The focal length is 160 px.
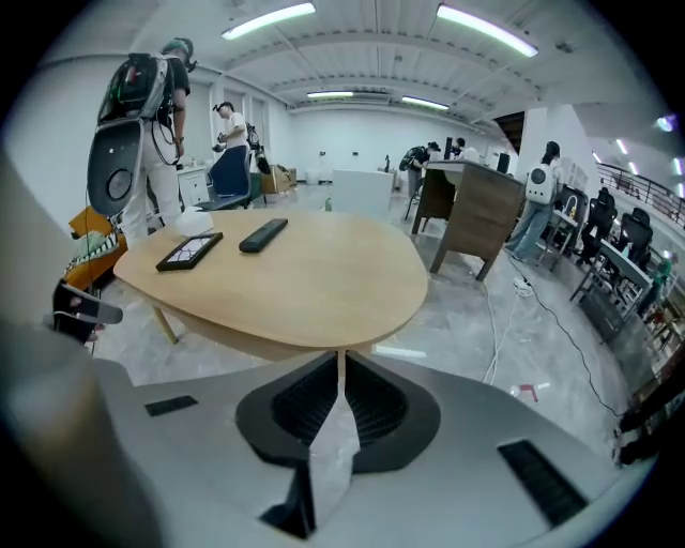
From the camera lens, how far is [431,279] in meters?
1.002

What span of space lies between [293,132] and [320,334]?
19.864 feet

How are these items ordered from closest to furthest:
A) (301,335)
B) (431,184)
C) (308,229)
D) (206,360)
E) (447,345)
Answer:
(301,335)
(308,229)
(206,360)
(447,345)
(431,184)

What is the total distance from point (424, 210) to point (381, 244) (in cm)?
142.0

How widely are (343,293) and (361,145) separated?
5.381 m

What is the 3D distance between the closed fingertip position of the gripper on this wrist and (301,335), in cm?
7.8

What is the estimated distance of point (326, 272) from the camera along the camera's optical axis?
267 millimetres

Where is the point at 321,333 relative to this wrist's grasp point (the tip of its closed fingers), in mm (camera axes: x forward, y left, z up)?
(68, 17, -18)

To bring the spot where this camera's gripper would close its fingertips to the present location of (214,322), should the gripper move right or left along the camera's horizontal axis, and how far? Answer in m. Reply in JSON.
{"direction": "left", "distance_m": 0.159}

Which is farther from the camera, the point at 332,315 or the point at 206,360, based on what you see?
the point at 206,360

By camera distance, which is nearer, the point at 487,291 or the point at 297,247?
the point at 297,247

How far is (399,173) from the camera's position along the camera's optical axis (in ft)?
14.068

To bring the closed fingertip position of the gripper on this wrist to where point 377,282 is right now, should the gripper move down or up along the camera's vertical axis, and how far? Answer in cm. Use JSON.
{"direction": "up", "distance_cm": 3.5}

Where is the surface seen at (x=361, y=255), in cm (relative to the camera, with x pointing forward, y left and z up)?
(31.7, -3.6, 3.1)

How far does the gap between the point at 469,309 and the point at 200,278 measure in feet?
3.783

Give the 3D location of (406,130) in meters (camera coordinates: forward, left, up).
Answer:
(3.549, -1.815, 4.040)

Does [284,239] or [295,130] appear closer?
[284,239]

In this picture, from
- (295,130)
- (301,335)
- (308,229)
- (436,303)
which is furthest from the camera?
(295,130)

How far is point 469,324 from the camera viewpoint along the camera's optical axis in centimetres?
69.5

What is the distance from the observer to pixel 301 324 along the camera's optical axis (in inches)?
7.18

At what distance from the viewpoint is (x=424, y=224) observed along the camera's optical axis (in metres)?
1.703

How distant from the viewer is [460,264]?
117.6 centimetres

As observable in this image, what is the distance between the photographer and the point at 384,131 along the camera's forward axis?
145.38 inches

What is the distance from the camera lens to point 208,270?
0.831ft

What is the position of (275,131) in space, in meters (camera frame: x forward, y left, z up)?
(3.447, 1.879, 3.907)

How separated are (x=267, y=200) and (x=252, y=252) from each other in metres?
3.203

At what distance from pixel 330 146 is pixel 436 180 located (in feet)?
14.310
